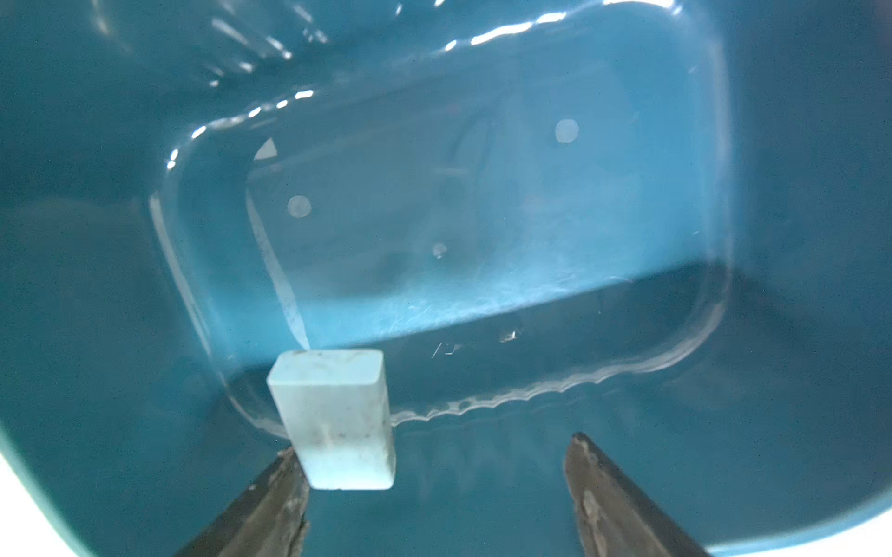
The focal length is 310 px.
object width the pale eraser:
27 mm
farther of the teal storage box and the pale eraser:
the teal storage box
